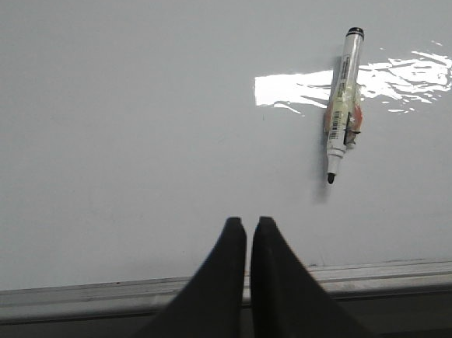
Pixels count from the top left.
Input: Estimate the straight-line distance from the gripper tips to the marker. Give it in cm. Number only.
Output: 19.9
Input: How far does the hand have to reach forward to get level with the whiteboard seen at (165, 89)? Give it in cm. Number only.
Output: 22.6
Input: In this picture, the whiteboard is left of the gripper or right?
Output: left
